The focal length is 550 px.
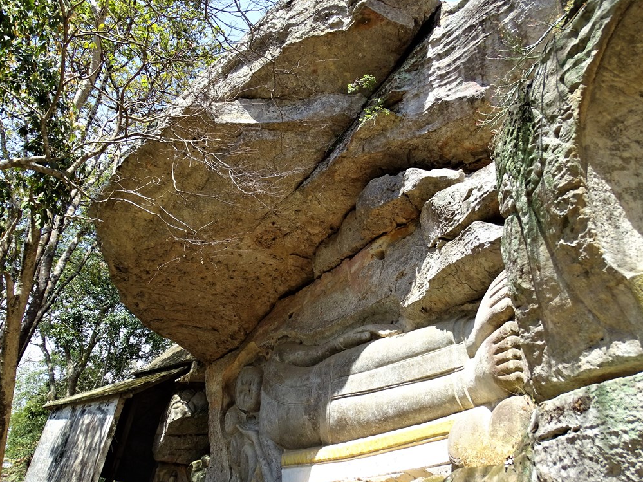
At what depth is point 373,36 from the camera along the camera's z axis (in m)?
5.64

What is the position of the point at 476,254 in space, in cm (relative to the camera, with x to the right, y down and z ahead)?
(117, 10, 416)

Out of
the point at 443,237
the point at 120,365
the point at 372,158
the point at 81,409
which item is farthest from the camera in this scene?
the point at 120,365

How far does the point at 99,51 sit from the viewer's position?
20.0 ft

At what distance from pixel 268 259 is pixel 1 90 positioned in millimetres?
3239

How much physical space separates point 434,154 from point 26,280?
4053mm

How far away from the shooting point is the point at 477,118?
5.10m

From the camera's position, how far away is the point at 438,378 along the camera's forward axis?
4.36m

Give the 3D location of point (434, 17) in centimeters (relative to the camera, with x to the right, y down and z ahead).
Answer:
(119, -234, 577)

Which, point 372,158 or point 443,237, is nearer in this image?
point 443,237

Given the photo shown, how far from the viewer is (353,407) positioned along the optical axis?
491cm

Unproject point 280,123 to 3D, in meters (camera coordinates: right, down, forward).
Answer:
(-0.43, -1.22, 5.76)

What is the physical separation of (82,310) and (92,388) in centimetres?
230

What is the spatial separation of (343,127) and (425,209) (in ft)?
4.78

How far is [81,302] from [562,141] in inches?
472

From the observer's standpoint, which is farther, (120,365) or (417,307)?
(120,365)

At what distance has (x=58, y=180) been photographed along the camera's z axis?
5320 millimetres

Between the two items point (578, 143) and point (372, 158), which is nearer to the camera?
point (578, 143)

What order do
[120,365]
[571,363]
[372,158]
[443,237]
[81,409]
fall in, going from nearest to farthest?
[571,363] < [443,237] < [372,158] < [81,409] < [120,365]

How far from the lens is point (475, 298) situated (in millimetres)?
4493

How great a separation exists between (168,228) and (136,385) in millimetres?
2785

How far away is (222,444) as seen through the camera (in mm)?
6927

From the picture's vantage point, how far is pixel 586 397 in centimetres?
217
